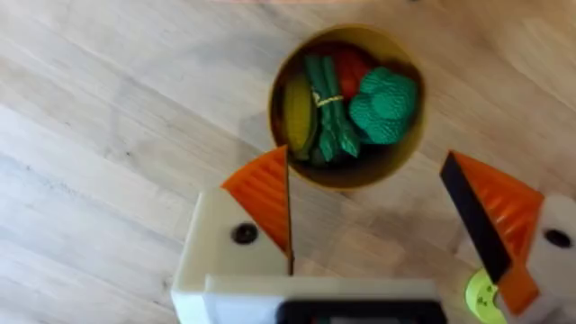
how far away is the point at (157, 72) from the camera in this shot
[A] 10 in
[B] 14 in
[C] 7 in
[B]
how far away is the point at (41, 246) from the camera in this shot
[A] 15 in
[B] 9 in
[A]
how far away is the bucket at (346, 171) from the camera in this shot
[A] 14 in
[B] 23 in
[A]
